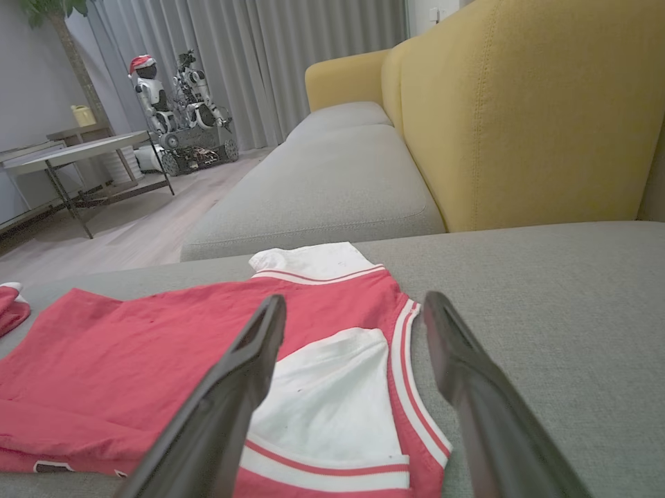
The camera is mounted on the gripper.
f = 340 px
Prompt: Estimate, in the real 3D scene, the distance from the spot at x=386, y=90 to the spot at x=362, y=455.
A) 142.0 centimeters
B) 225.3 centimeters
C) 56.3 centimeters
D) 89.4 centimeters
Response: B

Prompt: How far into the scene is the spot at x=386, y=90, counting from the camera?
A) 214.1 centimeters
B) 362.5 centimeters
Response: A

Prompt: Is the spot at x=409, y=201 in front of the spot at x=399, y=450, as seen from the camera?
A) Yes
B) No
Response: B

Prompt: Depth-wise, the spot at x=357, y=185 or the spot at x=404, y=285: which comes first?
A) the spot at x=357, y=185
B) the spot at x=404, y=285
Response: B

